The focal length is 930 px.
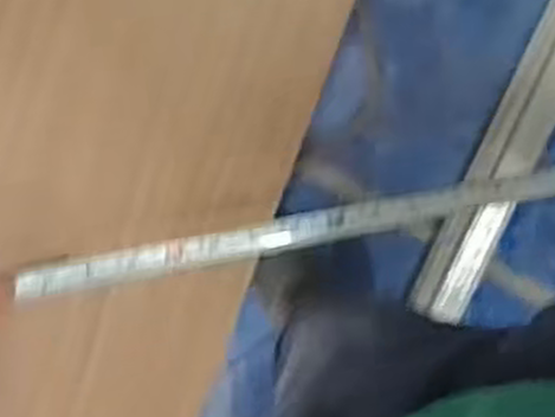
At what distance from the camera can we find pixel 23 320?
0.933 metres

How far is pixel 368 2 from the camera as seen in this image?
1405 millimetres

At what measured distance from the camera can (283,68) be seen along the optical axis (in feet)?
2.789

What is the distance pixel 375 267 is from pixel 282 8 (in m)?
0.718

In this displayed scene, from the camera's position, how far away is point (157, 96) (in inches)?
34.57

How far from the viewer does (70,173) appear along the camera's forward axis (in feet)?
2.943

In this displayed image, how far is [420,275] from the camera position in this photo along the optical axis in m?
1.489

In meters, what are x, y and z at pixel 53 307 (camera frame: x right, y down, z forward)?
(-0.210, 0.092, 0.924)

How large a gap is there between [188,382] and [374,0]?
27.48 inches

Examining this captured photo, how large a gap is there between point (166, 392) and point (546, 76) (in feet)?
2.507

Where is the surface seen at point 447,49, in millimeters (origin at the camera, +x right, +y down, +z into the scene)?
(263, -246, 1410)

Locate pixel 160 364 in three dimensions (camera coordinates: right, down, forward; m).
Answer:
(-0.114, 0.152, 0.957)

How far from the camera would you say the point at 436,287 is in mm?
1480

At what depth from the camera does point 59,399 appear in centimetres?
97.2

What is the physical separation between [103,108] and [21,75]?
8.0 cm

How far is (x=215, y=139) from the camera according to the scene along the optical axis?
87.6cm
